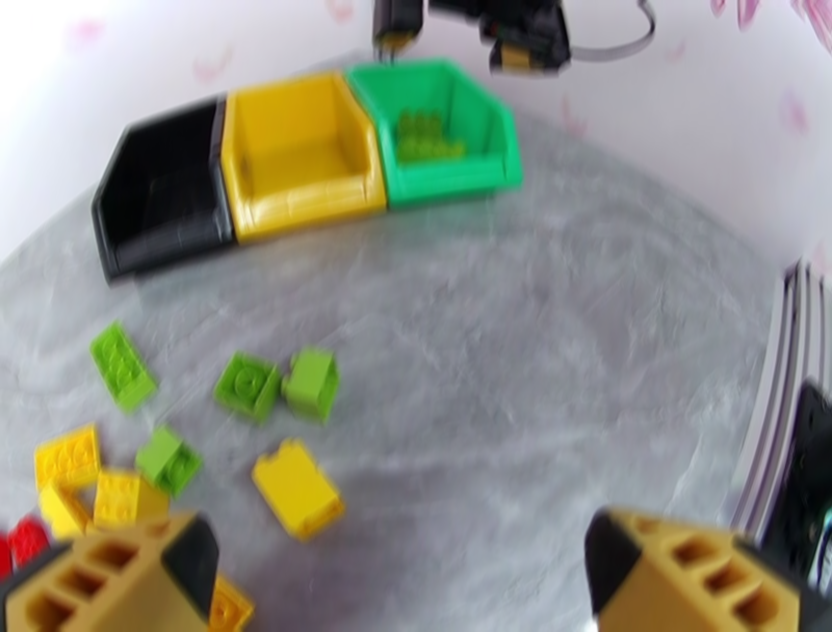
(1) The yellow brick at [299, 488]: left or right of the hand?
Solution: Left.
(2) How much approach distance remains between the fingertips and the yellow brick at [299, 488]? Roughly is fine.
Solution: Approx. 9 centimetres.
